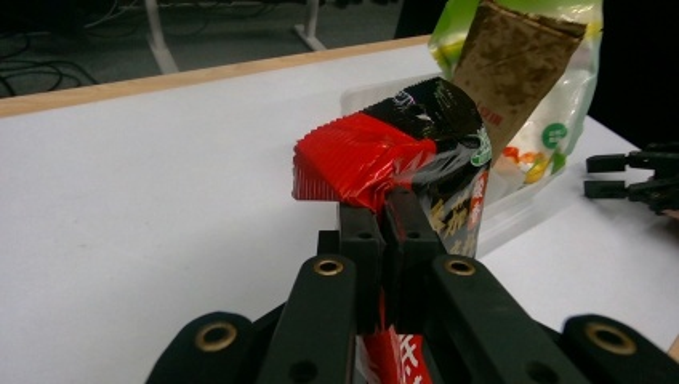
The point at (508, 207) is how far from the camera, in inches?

About 14.9in

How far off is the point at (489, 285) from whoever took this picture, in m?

About 0.066m

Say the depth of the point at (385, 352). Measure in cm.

About 10.0cm

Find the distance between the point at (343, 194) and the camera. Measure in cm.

About 9.7cm

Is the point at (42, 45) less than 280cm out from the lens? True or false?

True

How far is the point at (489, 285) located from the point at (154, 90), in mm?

About 460mm

